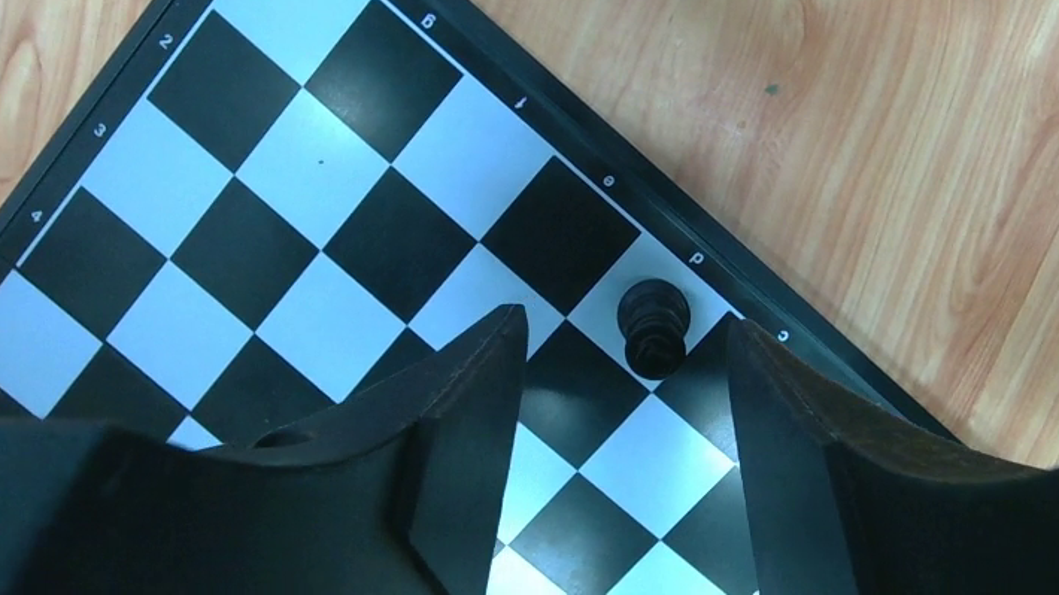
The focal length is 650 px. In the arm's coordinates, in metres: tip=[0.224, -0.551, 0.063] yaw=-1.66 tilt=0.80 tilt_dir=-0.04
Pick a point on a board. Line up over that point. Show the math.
Board: pixel (324, 178)
Spot straight below the gripper: (628, 311)
Offset right in the picture ≈ -0.084 m
Offset up in the picture ≈ 0.033 m
Picture right, in the arm's axes = (cos(yaw), sin(yaw)) = (cos(-1.66), sin(-1.66)) = (-0.089, -0.996)
Picture up, in the arm's axes = (-sin(yaw), cos(yaw)) = (0.996, -0.089)
Move = offset right · picture right + offset up · picture up = -0.084 · (-0.089, -0.996) + 0.033 · (0.996, -0.089) = (0.040, 0.081) m
New position = tip + move = (0.224, -0.551) + (0.040, 0.081) = (0.264, -0.470) m
Length of the move = √(0.040² + 0.081²) = 0.090 m
Lined up already (within 0.02 m)? 0.090 ≥ 0.02, so no
